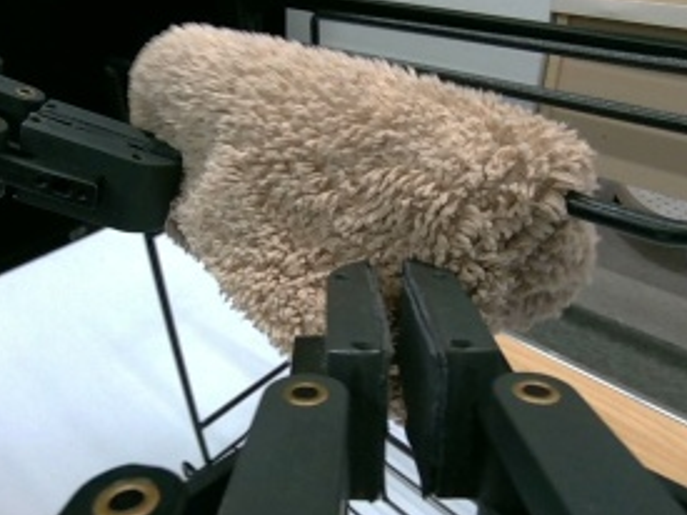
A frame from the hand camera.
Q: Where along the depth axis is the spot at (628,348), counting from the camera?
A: Approximately 51.0 inches.
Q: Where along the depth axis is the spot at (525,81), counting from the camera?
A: Approximately 52.2 inches.
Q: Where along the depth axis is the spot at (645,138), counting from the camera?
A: Approximately 48.2 inches.
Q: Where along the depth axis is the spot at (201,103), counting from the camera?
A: Approximately 5.8 inches.
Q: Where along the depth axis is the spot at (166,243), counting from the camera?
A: Approximately 22.7 inches.
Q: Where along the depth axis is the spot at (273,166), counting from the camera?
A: Approximately 5.4 inches.
